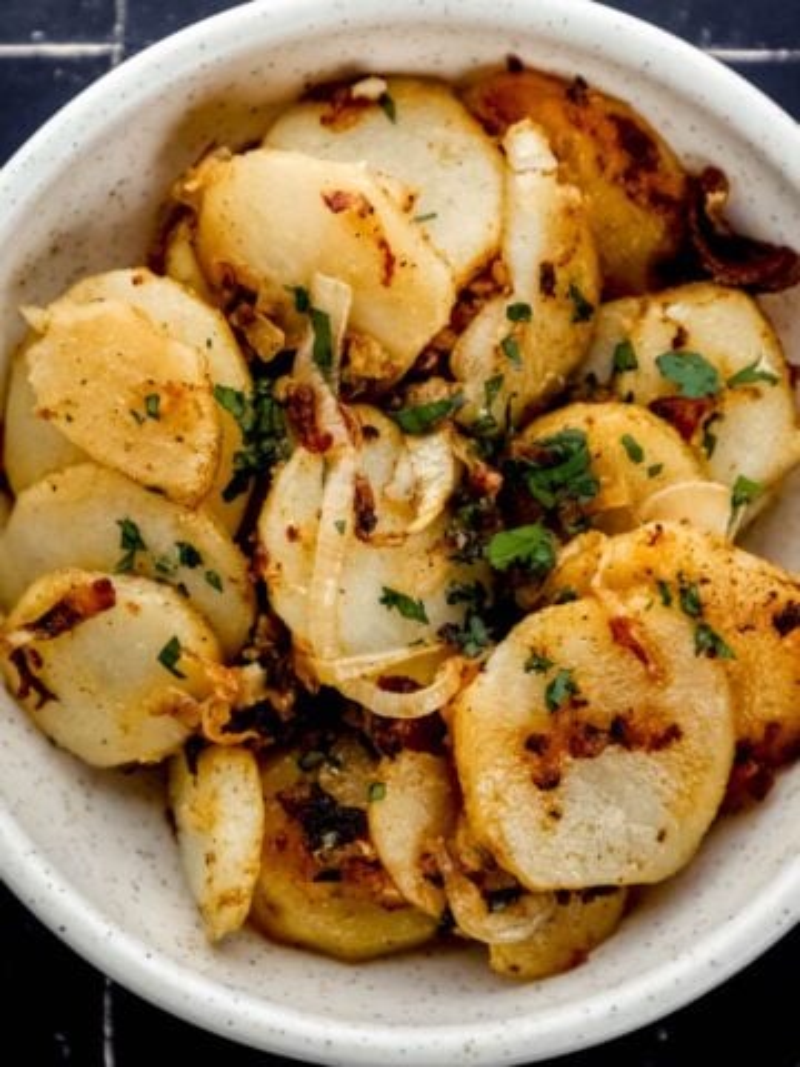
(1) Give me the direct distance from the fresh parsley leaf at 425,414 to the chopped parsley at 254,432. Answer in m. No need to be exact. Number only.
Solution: 0.03
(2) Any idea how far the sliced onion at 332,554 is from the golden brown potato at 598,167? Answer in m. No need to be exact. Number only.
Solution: 0.09
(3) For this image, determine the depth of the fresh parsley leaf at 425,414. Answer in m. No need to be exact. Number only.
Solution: 0.55
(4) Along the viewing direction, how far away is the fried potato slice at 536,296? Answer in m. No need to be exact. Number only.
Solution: 0.55
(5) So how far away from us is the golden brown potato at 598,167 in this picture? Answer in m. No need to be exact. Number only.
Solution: 0.57
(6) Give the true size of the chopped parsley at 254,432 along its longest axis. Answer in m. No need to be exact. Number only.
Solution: 0.02
